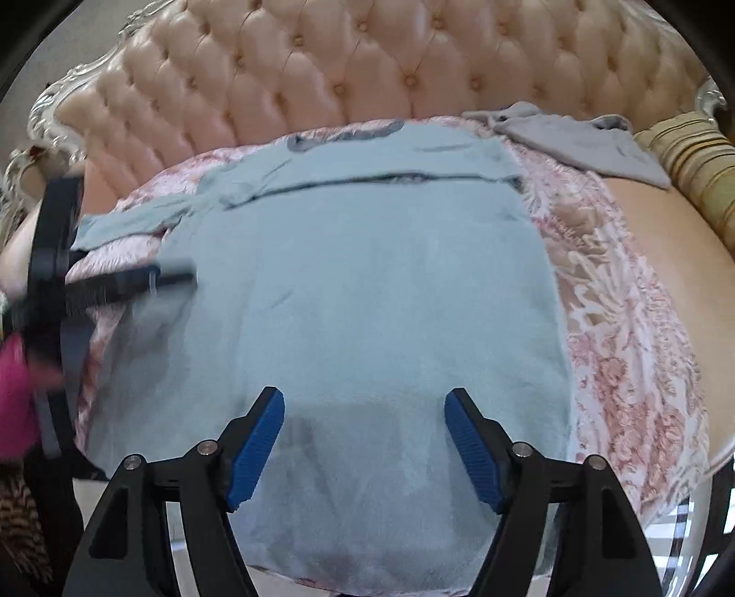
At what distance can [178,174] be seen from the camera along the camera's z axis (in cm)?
45.8

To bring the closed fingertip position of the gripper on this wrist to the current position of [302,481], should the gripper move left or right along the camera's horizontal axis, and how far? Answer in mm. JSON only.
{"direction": "left", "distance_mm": 29}

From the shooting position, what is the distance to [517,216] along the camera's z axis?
0.178m

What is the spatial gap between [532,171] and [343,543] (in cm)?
36.0

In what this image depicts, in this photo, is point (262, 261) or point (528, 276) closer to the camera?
point (528, 276)

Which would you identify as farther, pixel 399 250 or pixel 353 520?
pixel 399 250

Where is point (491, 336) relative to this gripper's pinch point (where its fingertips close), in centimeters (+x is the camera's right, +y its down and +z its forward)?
(6.3, -2.7, 0.3)

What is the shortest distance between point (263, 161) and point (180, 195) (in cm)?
16.9

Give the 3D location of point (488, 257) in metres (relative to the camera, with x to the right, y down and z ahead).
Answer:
(0.077, -0.037, 0.161)

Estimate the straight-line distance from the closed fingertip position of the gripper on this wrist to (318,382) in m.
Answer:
0.025

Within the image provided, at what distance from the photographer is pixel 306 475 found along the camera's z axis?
0.111 meters

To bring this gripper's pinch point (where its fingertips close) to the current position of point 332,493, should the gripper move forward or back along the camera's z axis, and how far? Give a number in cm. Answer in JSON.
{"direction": "back", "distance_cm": 2.5}

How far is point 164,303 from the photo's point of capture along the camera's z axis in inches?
7.67

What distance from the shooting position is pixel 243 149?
0.492 metres

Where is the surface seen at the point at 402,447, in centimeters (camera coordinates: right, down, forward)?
(1.6, 5.5, 11.2)

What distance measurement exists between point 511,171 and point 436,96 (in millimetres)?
381

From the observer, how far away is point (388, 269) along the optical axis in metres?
0.169

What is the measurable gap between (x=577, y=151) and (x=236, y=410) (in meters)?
0.518

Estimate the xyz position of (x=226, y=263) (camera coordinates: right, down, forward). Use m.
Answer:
(-0.108, -0.042, 0.203)

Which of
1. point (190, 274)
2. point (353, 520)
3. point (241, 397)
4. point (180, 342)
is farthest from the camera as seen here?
point (190, 274)

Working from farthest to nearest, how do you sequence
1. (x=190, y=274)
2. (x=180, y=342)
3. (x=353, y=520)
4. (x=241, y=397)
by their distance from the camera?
(x=190, y=274) → (x=180, y=342) → (x=241, y=397) → (x=353, y=520)

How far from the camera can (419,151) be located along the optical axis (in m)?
0.256

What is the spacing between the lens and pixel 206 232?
0.788ft

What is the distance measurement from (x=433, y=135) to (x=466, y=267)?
0.234m

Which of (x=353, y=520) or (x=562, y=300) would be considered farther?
(x=562, y=300)

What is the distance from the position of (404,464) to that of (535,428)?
6.2 cm

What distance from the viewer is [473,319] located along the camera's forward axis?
0.457 feet
